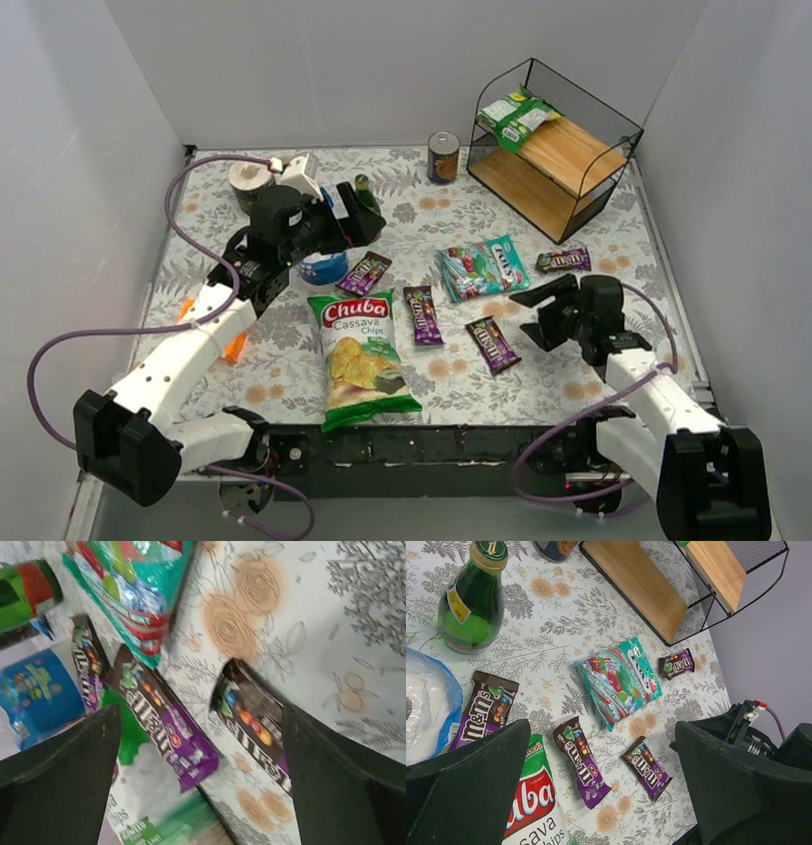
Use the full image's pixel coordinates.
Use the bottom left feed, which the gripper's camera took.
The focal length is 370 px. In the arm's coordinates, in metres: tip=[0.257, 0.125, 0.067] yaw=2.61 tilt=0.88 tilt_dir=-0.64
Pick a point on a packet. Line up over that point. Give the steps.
Packet: at (255, 722)
Going straight down, the gripper lands at: (292, 652)
Error right in the image ~ -0.003 m
Error up in the image ~ -0.045 m
Image right, in the arm's axes = (cos(yaw), sin(yaw)) = (cos(2.61), sin(2.61)) = (-0.862, 0.507)
Image up, in the arm's axes = (-sin(yaw), cos(yaw)) = (-0.507, -0.862)
Move = error right * image right + error up * image up = -0.003 * (-0.862, 0.507) + (-0.045) * (-0.507, -0.862) = (0.025, 0.037) m
New position = tip + move = (0.257, 0.125) + (0.025, 0.037) = (0.282, 0.162) m
Distance to move = sqrt(0.025**2 + 0.037**2) = 0.045 m
Already lined up (within 0.02 m)? 0.045 >= 0.02, so no
